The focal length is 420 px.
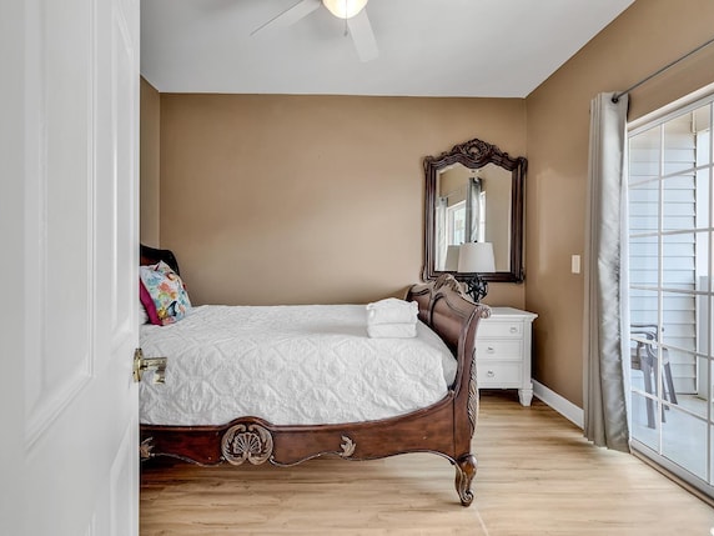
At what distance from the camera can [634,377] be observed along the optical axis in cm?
256

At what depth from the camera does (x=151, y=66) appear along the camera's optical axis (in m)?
3.18

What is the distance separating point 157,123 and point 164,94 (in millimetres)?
272

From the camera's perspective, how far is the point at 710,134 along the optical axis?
2080mm

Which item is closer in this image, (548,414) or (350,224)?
(548,414)

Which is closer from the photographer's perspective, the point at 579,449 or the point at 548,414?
the point at 579,449

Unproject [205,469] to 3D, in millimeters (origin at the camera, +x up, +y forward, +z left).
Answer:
(-1113, 2297, 841)

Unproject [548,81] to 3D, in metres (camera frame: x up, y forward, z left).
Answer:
(1.53, 3.47, -1.57)

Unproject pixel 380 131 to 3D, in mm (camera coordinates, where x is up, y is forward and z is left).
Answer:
(1246, 3831, -210)

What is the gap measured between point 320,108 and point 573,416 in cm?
323

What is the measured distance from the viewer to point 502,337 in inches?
132

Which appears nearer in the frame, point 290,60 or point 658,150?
point 658,150

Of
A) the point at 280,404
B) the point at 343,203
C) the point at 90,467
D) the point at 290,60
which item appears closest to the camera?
the point at 90,467

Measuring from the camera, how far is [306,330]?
2327 mm

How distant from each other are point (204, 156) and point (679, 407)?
3.85m

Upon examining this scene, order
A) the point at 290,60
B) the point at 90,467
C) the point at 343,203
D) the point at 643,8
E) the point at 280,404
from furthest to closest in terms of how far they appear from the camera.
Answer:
the point at 343,203
the point at 290,60
the point at 643,8
the point at 280,404
the point at 90,467

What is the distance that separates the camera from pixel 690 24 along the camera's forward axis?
2.08 metres

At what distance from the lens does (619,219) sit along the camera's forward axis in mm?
2421

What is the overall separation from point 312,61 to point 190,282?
7.04ft

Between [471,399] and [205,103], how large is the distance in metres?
3.32

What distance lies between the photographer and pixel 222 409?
6.33 ft

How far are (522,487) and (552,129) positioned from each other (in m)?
2.66

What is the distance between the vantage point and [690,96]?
2100 millimetres
